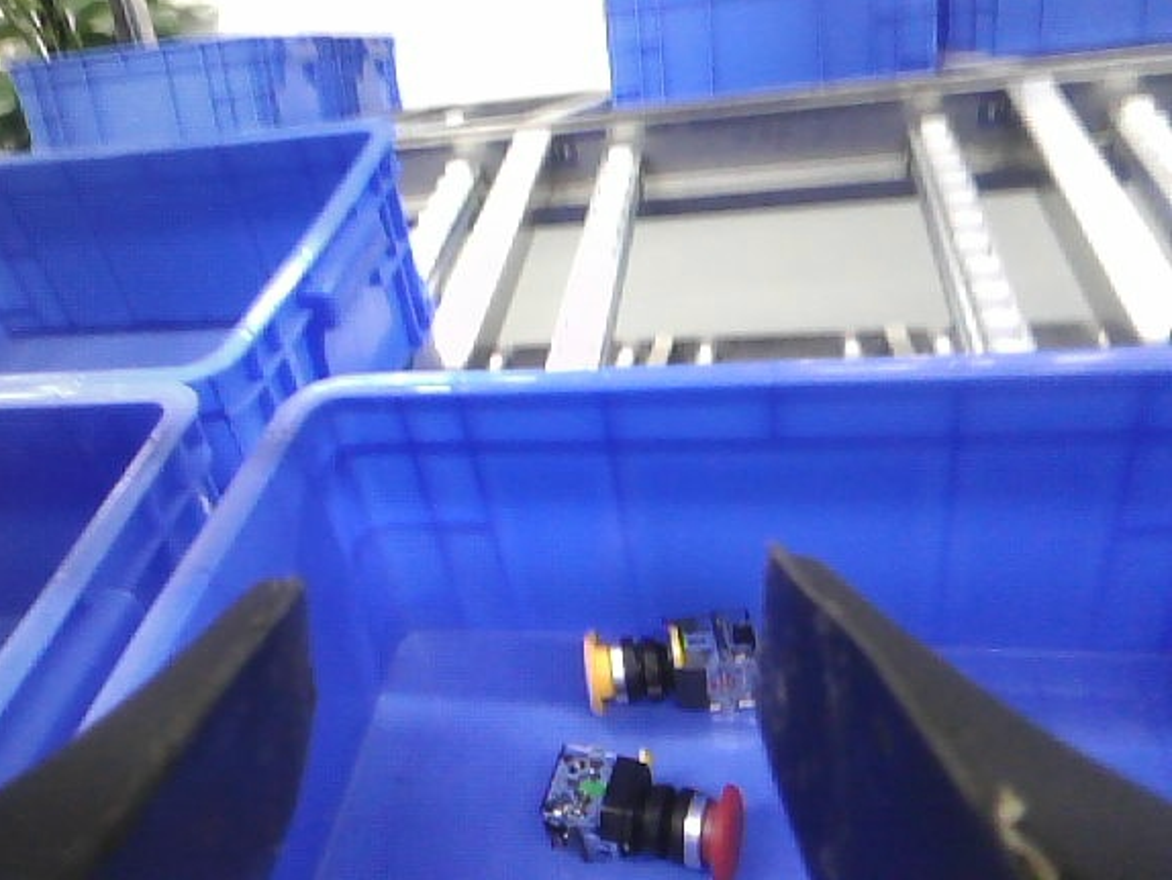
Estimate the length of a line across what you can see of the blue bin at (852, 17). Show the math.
Actual size: about 42.0 cm
Edge pixels: (609, 51), (935, 7)
Apparent size = sqrt((935 - 609)^2 + (51 - 7)^2) = 329 px
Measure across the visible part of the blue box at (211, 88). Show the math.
Actual size: about 70.8 cm
Edge pixels: (22, 107), (394, 71)
Apparent size = sqrt((394 - 22)^2 + (107 - 71)^2) = 374 px
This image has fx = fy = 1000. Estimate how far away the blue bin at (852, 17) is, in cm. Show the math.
Depth = focal length * actual size / apparent size = 1000 * 42.0 / 329 = 127.7 cm
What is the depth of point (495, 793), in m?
0.46
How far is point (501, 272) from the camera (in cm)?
84.0
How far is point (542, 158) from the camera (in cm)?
102.4
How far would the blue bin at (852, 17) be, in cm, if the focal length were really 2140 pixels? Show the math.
Depth = focal length * actual size / apparent size = 2140 * 42.0 / 329 = 273.2 cm
